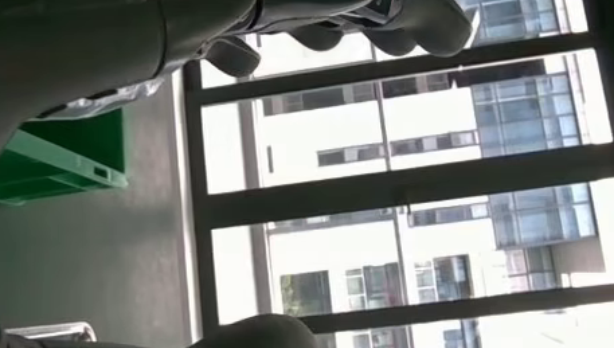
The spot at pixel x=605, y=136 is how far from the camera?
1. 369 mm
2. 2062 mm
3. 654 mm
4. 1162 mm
2.
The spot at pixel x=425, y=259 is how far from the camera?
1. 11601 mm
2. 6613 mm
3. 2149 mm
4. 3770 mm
3.
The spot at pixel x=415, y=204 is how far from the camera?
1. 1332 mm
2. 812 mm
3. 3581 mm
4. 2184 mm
4.
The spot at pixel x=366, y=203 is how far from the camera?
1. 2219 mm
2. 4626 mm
1.
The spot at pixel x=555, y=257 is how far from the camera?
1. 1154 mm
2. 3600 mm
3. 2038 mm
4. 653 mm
3.
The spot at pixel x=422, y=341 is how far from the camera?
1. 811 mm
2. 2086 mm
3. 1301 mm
2.
